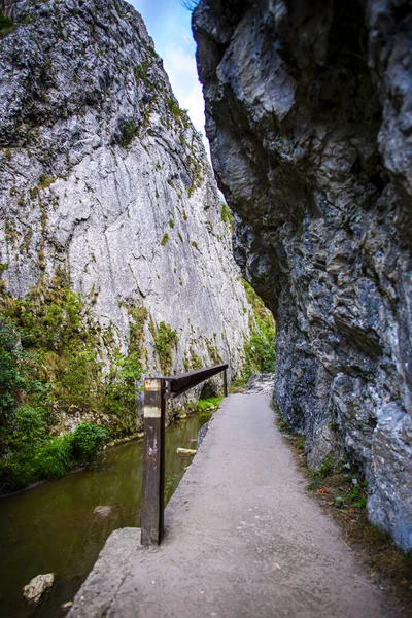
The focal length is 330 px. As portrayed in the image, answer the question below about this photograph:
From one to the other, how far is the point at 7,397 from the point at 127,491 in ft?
13.1

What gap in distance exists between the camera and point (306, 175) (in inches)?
175

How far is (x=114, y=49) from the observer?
2203cm

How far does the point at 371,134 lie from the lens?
3.46 m

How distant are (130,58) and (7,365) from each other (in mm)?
24582

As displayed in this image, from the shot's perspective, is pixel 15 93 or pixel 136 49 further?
pixel 136 49

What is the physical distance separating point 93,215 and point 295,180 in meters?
14.6

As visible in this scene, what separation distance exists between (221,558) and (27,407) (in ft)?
25.4

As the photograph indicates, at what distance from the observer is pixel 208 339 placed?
22.3 meters

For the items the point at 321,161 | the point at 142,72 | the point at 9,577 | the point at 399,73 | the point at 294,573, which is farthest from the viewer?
the point at 142,72

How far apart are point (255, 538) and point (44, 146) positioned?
62.6 feet

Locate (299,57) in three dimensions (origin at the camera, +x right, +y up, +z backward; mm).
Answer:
(980, 2648, -3434)

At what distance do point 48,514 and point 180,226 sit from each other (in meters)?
20.0

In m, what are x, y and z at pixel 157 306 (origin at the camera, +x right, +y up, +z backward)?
(-2.74, 0.14, -18.31)

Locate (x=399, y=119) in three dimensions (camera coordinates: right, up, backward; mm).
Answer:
(1409, 1379, -2383)

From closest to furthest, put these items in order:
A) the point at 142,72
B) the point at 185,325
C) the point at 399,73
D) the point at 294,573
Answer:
the point at 399,73 < the point at 294,573 < the point at 185,325 < the point at 142,72

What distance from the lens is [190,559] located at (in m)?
3.40

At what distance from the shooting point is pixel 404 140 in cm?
239

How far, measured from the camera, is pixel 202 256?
26031 mm

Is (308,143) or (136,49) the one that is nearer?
(308,143)

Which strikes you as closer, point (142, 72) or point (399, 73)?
point (399, 73)

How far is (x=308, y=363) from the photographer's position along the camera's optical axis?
7531mm

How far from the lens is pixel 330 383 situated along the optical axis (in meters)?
5.92
